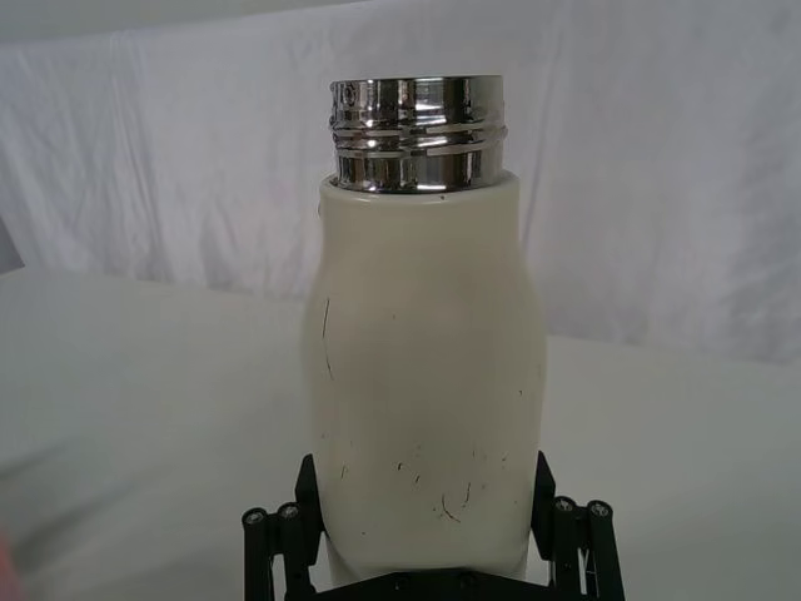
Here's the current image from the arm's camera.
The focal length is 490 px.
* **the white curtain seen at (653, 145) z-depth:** 43.5 cm
